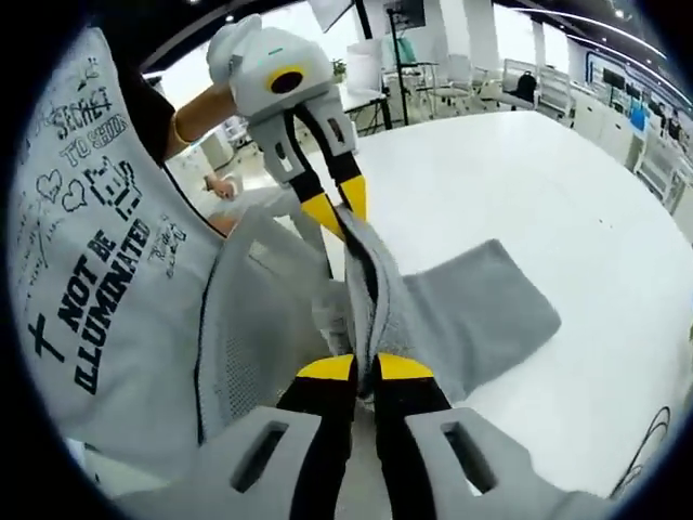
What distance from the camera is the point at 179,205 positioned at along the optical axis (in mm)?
199

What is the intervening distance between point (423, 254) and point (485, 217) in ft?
0.51

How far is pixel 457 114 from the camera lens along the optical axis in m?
2.72

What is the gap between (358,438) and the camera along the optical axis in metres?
0.21

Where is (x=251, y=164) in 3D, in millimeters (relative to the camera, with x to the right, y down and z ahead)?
(-1600, -1327, 2999)

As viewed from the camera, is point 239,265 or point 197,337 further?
point 239,265

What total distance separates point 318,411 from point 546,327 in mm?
335

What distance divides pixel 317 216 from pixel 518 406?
32.2cm

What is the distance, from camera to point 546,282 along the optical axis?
0.27m

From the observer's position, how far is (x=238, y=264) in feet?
0.82

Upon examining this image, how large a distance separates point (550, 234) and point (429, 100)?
3359 mm

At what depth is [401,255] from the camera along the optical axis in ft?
1.25

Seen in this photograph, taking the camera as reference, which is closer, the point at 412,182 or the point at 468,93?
the point at 412,182

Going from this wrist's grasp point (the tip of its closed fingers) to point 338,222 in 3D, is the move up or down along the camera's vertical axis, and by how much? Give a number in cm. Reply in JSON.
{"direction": "up", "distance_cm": 8.1}

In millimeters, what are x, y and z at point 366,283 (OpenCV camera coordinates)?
(6, 21, 156)

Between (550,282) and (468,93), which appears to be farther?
(468,93)

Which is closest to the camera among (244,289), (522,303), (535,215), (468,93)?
(244,289)

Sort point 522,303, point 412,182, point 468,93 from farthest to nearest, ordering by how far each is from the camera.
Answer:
point 468,93 → point 412,182 → point 522,303

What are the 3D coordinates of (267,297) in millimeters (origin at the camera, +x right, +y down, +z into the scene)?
(-112, 56, 266)

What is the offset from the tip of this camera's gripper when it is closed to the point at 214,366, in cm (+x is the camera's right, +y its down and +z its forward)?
(-14.0, 4.8, 3.0)

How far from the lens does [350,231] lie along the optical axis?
187 millimetres

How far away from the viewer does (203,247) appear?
0.739ft

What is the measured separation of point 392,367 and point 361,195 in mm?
143

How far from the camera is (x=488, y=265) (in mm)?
324

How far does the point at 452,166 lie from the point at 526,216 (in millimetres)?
235

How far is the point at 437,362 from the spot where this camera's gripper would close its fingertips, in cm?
16.8

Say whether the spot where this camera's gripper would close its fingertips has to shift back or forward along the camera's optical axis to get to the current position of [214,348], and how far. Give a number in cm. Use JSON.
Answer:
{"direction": "forward", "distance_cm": 4.2}
